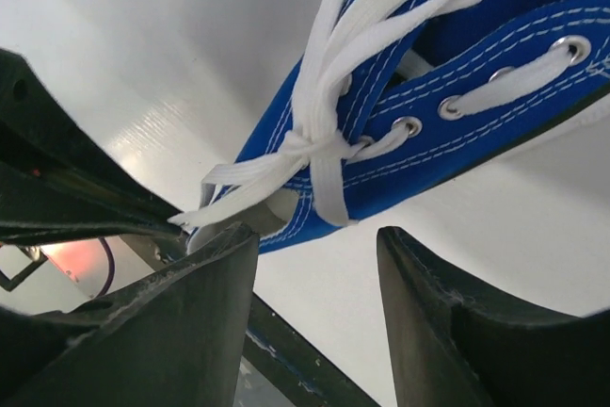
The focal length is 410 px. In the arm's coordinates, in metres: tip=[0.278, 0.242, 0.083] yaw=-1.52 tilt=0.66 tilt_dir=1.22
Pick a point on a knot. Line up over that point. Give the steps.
Knot: at (329, 148)
Spot straight below the gripper: (339, 206)
Error right in the picture ≈ 0.004 m
Error up in the picture ≈ 0.034 m
Picture right, in the arm's axes = (cos(yaw), sin(yaw)) = (cos(-1.52), sin(-1.52)) = (0.051, -0.999)
Picture up, in the arm's axes = (-sin(yaw), cos(yaw)) = (0.999, 0.051)
Move = error right × picture right + error up × picture up = 0.004 × (0.051, -0.999) + 0.034 × (0.999, 0.051) = (0.034, -0.002) m
Goal = tip + move = (0.278, 0.242) + (0.034, -0.002) = (0.312, 0.240) m
Distance to move = √(0.034² + (-0.002)²) = 0.034 m
Lined up already (within 0.02 m)? 0.034 ≥ 0.02, so no
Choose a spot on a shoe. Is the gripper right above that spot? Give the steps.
Shoe: at (476, 53)
Spot straight below the gripper: (339, 206)
Error right in the picture ≈ 0.035 m
Error up in the picture ≈ 0.065 m
Picture right, in the arm's axes = (cos(yaw), sin(yaw)) = (cos(-1.52), sin(-1.52)) = (0.051, -0.999)
Picture up, in the arm's axes = (-sin(yaw), cos(yaw)) = (0.999, 0.051)
Move = error right × picture right + error up × picture up = 0.035 × (0.051, -0.999) + 0.065 × (0.999, 0.051) = (0.067, -0.032) m
Goal = tip + move = (0.278, 0.242) + (0.067, -0.032) = (0.345, 0.210) m
Distance to move = √(0.067² + (-0.032)²) = 0.074 m
Lined up (within 0.02 m)? 0.074 ≥ 0.02, so no
